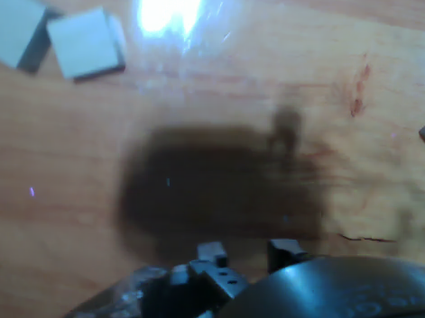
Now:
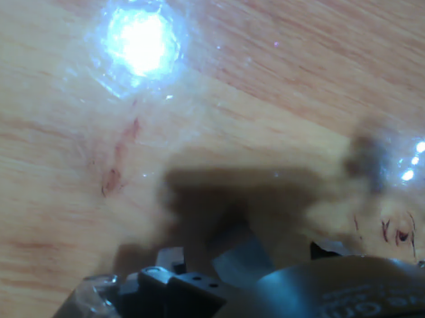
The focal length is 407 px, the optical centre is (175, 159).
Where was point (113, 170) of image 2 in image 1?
[357, 100]
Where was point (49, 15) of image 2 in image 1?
[307, 15]
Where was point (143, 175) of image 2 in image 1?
[376, 98]
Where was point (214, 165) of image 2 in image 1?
[419, 82]
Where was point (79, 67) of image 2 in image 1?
[329, 41]
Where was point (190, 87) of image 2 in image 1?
[399, 37]
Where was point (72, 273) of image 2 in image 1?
[340, 167]
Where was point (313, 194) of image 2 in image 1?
out of view
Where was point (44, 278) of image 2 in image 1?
[323, 173]
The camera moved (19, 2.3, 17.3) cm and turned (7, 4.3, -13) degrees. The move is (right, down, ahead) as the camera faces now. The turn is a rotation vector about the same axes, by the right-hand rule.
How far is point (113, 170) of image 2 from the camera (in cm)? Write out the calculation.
Match in image 1: (357, 100)
Lens distortion: small
Without the rotation = (357, 100) rotated by (-7, -4.3, 13) degrees = (324, 188)
Parallax in x = 324 - 113 = 211 px
Pixels from centre = 324 - 175 = 149 px
Depth = (focal length * move right - pixels from centre * move ahead) / parallax = (407 * 19 - 149 * 17.3) / 211 = (7733 - 2577.7) / 211 = 5155.3 / 211 = 24.4 cm
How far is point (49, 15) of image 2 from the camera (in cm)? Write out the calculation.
Match in image 1: (307, 15)
Lens distortion: small
Without the rotation = (307, 15) rotated by (-7, -4.3, 13) degrees = (293, 99)
Parallax in x = 293 - 49 = 244 px
Pixels from centre = 293 - 175 = 118 px
Depth = (focal length * move right - pixels from centre * move ahead) / parallax = (407 * 19 - 118 * 17.3) / 244 = (7733 - 2041.4) / 244 = 5691.6 / 244 = 23.3 cm
